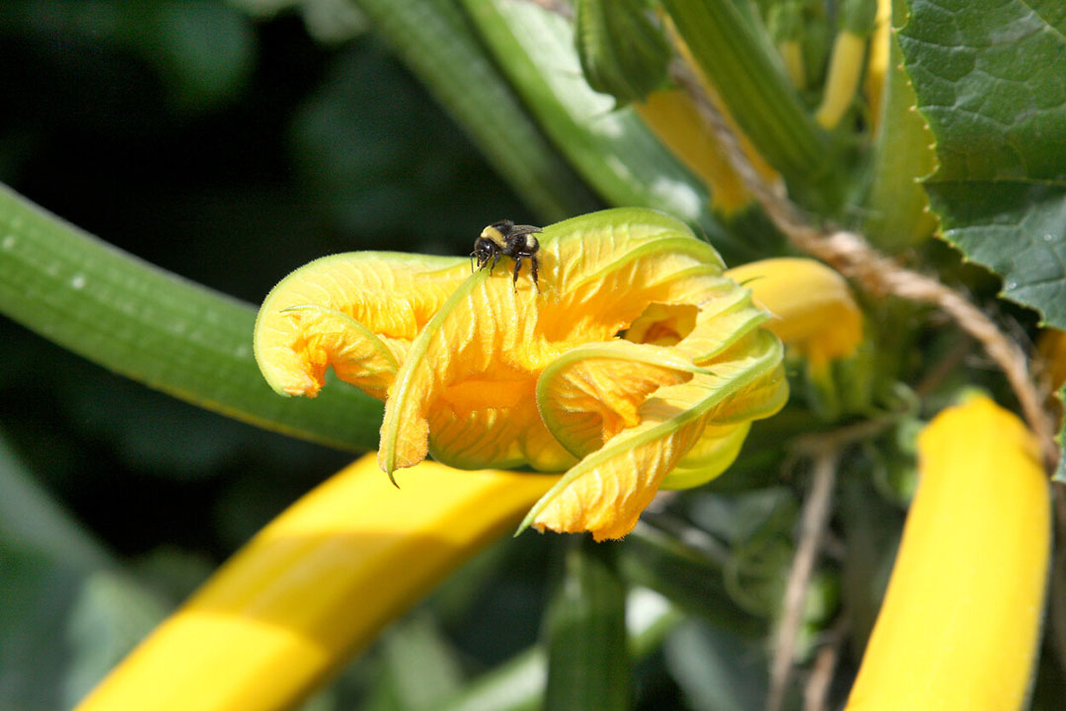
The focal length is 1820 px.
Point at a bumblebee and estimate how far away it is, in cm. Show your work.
Position in the image: (506, 247)
Opposite edges: (474, 243), (536, 252)
Size in pixels = √((536 - 474)² + (252 - 243)²) = 63 px
True size ≈ 1.4 cm
Depth = focal length · true size / size in pixels = 1820 · 1.4 / 63 = 40.4 cm
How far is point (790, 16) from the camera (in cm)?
54.4
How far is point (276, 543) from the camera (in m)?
0.561
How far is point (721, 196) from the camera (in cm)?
57.4
